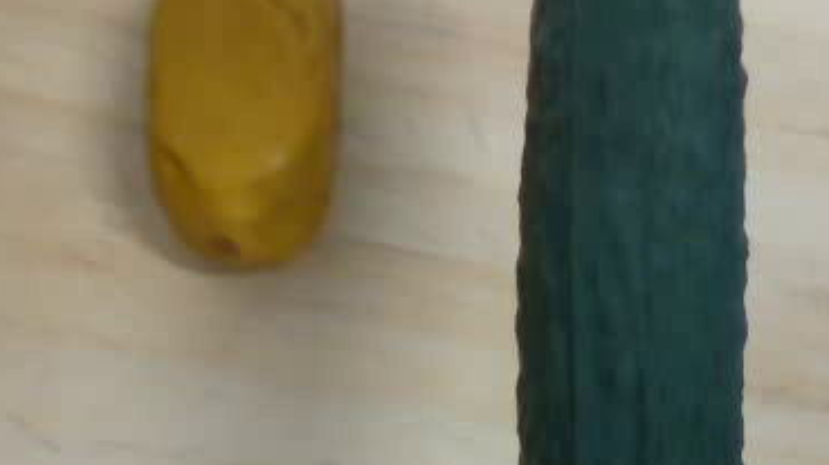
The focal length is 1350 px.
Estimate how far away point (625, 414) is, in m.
0.19
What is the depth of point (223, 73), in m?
0.34
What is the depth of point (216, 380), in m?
0.37
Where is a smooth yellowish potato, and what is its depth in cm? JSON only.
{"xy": [243, 95], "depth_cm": 33.9}
